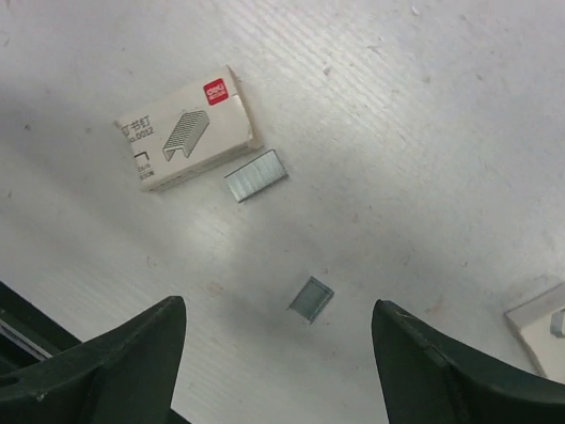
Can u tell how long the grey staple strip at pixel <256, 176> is 25 millimetres.
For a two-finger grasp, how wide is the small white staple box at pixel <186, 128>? 31 millimetres.
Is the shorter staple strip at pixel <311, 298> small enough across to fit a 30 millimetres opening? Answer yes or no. Yes.
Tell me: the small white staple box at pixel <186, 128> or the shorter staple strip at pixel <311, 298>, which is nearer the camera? The small white staple box.
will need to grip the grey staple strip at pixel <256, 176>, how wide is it 13 millimetres.
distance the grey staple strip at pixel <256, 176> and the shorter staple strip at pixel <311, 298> 59 millimetres.
